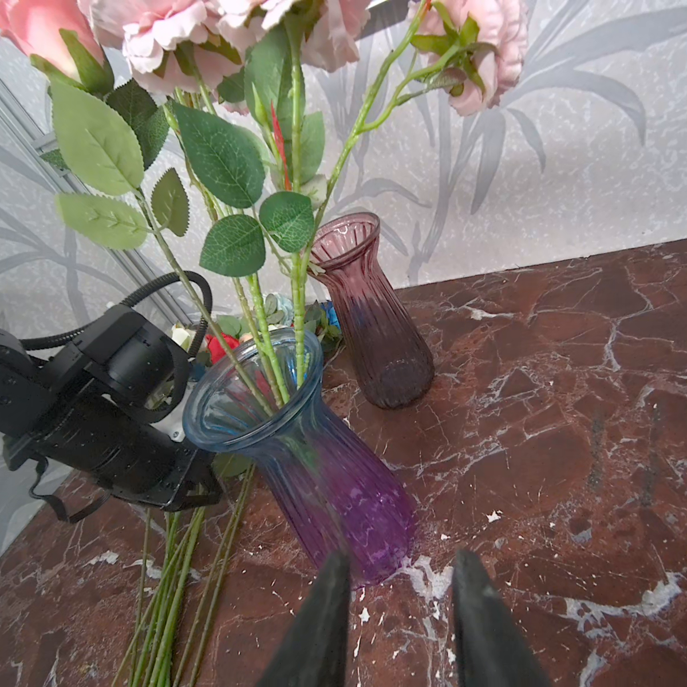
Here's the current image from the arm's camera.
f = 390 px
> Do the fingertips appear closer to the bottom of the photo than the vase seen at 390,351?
Yes
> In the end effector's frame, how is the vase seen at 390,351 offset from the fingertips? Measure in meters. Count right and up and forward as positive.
[-0.003, -0.122, 0.341]
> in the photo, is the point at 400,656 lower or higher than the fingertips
Lower
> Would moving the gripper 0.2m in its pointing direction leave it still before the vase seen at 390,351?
Yes
